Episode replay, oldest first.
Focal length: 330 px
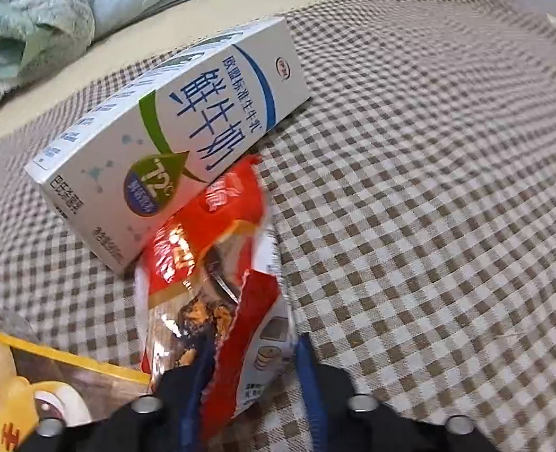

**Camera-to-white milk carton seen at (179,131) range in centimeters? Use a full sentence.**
Looking through the camera, the white milk carton seen at (179,131) is about 17.0 centimeters away.

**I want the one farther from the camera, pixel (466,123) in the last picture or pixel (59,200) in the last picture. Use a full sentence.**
Comparing how far pixel (466,123) in the last picture and pixel (59,200) in the last picture are from the camera, the farther is pixel (466,123) in the last picture.

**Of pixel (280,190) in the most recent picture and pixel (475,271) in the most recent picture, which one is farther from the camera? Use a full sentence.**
Of pixel (475,271) in the most recent picture and pixel (280,190) in the most recent picture, the one sitting further away is pixel (280,190) in the most recent picture.

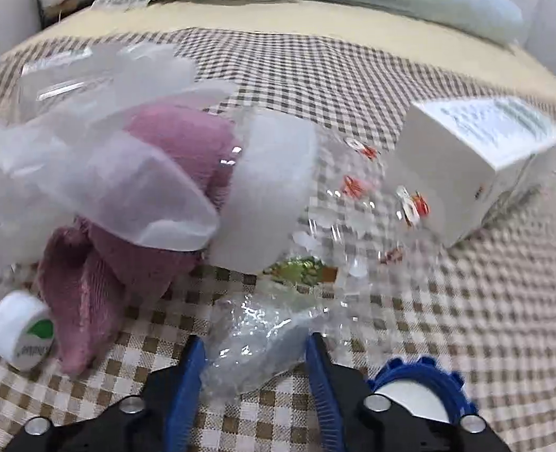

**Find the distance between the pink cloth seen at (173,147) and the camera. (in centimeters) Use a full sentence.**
The pink cloth seen at (173,147) is at a depth of 9.7 centimeters.

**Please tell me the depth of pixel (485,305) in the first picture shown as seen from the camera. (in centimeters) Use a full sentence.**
The photo places pixel (485,305) in the first picture shown at a depth of 12.1 centimeters.

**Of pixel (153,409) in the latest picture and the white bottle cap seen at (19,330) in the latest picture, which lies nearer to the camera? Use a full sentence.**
Depth-wise, of pixel (153,409) in the latest picture and the white bottle cap seen at (19,330) in the latest picture, the nearer is pixel (153,409) in the latest picture.

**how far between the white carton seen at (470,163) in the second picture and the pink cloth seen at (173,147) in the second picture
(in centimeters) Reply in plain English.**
Straight-line distance, the white carton seen at (470,163) in the second picture to the pink cloth seen at (173,147) in the second picture: 15.3 centimeters.

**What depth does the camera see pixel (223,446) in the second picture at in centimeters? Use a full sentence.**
Relative to the camera, pixel (223,446) in the second picture sits at a depth of 9.4 centimeters.

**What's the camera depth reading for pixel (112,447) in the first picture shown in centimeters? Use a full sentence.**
The camera sees pixel (112,447) in the first picture shown at a depth of 5.3 centimeters.

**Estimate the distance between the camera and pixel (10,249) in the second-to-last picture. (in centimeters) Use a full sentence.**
The depth at pixel (10,249) in the second-to-last picture is 19.4 centimeters.

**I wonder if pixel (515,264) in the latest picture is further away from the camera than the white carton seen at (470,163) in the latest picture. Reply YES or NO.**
YES

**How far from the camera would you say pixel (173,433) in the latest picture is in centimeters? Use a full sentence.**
Looking through the camera, pixel (173,433) in the latest picture is about 6.3 centimeters away.

